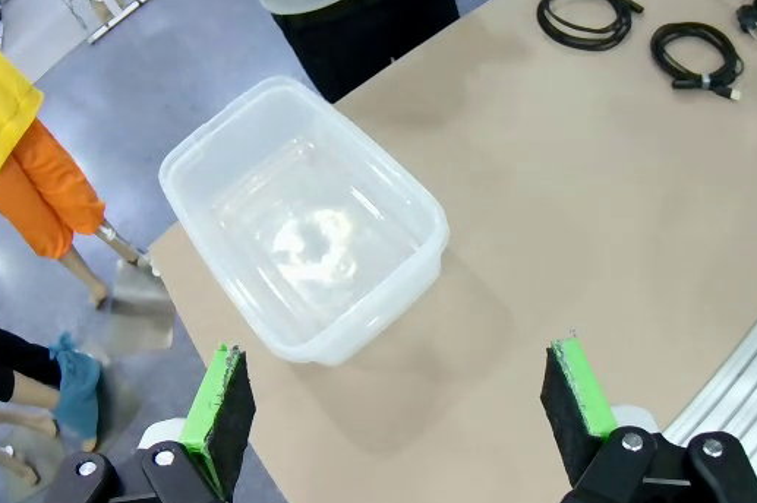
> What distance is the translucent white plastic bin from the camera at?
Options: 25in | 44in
25in
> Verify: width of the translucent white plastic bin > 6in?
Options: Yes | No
Yes
